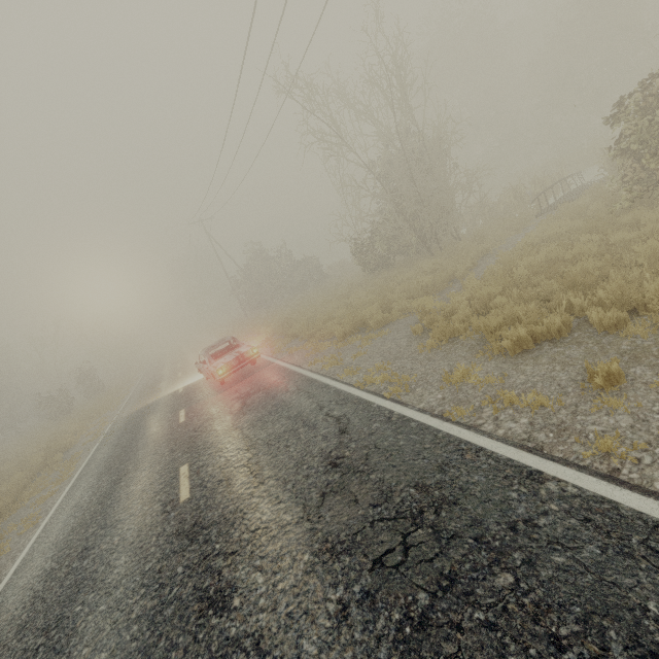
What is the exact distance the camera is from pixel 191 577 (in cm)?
392

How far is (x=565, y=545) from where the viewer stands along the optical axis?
254 centimetres

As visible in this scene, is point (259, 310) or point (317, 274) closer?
point (317, 274)

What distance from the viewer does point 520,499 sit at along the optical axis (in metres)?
3.04

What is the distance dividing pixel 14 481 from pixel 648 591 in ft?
60.0

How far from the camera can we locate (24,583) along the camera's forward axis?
18.9 ft

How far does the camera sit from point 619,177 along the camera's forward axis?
1071 centimetres

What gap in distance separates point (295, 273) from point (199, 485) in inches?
1135

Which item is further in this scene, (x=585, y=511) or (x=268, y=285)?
(x=268, y=285)

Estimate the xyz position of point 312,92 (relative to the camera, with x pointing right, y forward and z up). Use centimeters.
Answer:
(-77, 1491, 1074)

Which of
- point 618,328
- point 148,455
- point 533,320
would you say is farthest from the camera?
point 148,455

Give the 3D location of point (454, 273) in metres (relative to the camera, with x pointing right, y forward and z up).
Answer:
(4.98, 13.12, 2.24)

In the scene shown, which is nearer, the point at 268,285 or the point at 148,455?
the point at 148,455

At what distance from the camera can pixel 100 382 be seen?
33.0 meters

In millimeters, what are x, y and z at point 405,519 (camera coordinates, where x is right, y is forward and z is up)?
(773, 3365, -1940)

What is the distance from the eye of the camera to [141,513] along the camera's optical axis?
19.6 feet

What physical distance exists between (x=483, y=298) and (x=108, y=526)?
32.6ft

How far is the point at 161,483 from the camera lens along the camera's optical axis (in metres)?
6.77

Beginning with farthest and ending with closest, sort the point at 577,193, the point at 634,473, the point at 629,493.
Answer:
the point at 577,193, the point at 634,473, the point at 629,493

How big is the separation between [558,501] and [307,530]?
101 inches
